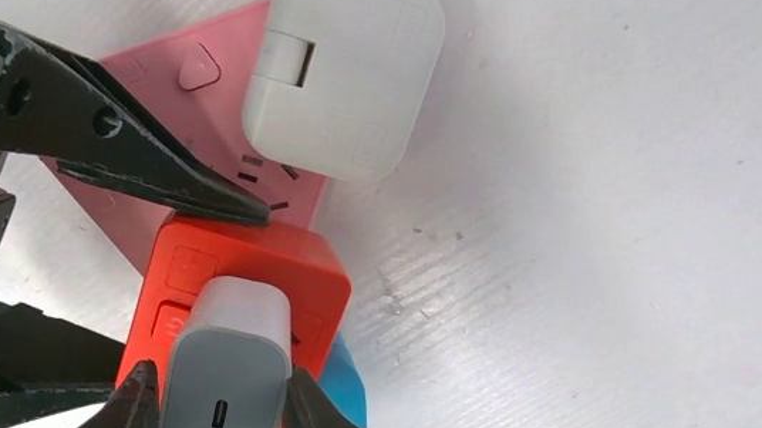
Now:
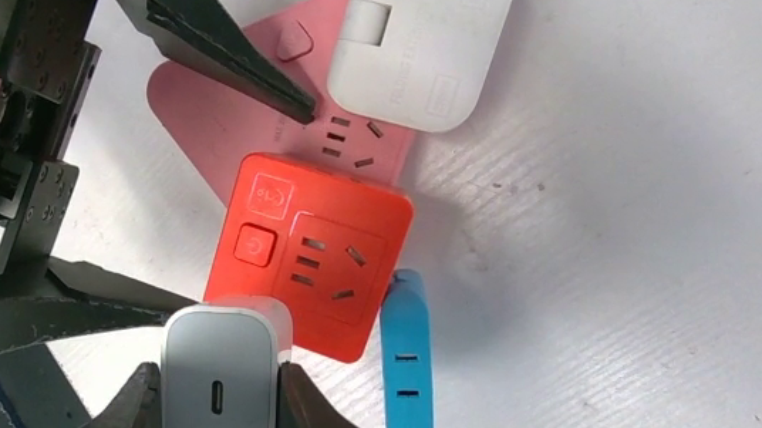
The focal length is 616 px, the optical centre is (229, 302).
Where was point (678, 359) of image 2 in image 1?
[562, 400]
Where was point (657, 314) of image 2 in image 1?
[549, 362]
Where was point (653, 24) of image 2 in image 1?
[576, 88]
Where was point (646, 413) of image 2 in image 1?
out of view
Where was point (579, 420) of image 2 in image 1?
out of view
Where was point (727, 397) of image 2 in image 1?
out of view
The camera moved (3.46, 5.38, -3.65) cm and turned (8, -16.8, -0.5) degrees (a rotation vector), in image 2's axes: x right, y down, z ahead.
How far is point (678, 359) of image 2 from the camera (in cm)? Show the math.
Match in image 1: (562, 400)
Lens distortion: small
Without the rotation = (562, 400) rotated by (-8, 16.8, 0.5) degrees = (869, 534)
Parallax in x = 869 − 678 = 191 px
Pixels from centre = 869 − 229 = 640 px
Depth = (focal length × move right − pixels from centre × move ahead) / parallax = (616 × 3.46 − 640 × (-3.65)) / 191 = (2131.36 − (-2336)) / 191 = 4467.36 / 191 = 23.4 cm
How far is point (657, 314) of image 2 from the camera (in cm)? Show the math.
Match in image 1: (549, 362)
Lens distortion: small
Without the rotation = (549, 362) rotated by (-8, 16.8, 0.5) degrees = (843, 482)
Parallax in x = 843 − 657 = 186 px
Pixels from centre = 843 − 229 = 614 px
Depth = (focal length × move right − pixels from centre × move ahead) / parallax = (616 × 3.46 − 614 × (-3.65)) / 186 = (2131.36 − (-2241.1)) / 186 = 4372.46 / 186 = 23.5 cm
